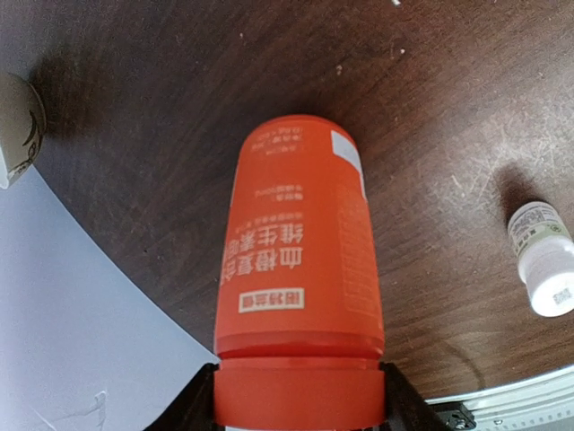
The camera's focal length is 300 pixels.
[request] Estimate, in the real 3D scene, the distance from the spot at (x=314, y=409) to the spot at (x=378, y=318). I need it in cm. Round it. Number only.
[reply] 3
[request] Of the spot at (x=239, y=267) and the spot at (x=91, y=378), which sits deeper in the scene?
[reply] spot at (x=91, y=378)
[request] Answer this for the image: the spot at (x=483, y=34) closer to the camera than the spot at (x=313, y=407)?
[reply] no
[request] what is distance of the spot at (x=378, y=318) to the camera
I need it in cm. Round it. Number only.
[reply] 8
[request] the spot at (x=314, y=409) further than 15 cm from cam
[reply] no
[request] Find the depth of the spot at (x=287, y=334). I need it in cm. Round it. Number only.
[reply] 7
